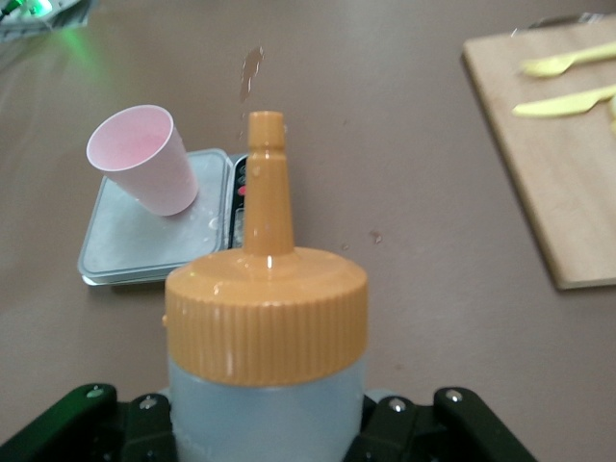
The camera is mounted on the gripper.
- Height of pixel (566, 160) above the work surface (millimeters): 17
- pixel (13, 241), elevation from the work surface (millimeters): 0
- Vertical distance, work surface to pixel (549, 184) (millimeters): 16
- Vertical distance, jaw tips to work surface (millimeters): 156
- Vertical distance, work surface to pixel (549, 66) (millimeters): 23
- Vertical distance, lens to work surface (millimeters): 324
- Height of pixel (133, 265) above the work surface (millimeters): 35
